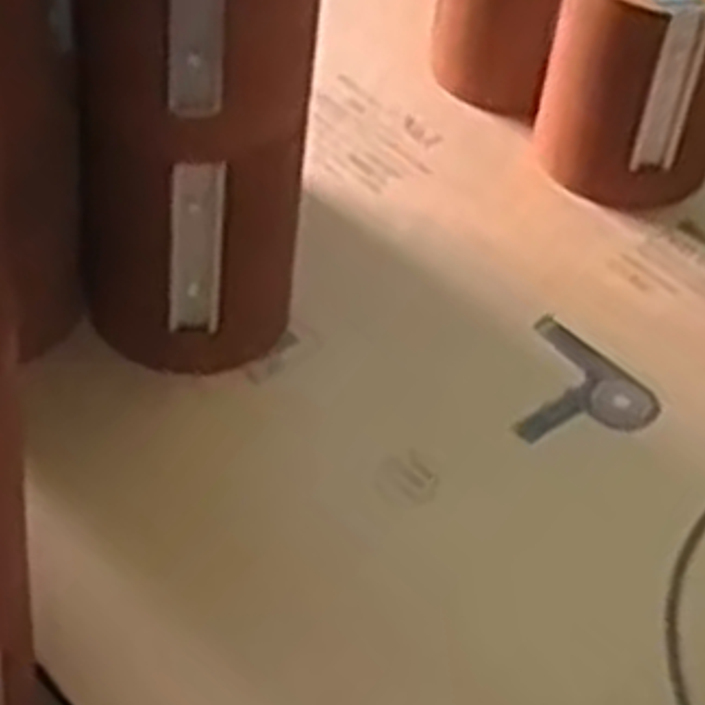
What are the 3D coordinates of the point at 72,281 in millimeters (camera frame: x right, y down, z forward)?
(-106, -27, 589)

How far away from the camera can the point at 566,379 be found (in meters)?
0.617

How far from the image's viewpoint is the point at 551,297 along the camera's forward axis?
2.139 ft

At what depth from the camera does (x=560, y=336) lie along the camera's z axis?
2.081 ft

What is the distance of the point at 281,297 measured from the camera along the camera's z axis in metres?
0.609

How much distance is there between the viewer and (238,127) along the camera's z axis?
534mm

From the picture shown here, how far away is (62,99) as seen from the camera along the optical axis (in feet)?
1.753

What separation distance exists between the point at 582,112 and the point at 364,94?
111 millimetres

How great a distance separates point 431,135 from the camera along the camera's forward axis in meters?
0.729

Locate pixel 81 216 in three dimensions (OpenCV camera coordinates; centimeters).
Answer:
(-9.9, -5.0, 57.1)

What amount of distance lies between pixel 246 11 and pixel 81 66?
0.062 metres

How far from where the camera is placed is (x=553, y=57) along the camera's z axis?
69.3 centimetres

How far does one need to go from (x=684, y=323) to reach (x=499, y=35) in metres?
0.160

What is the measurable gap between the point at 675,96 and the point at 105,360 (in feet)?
0.858

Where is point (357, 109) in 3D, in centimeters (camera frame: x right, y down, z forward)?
(0.2, -11.2, 72.9)

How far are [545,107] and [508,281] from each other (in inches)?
3.94

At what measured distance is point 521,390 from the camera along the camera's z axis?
1.998 feet
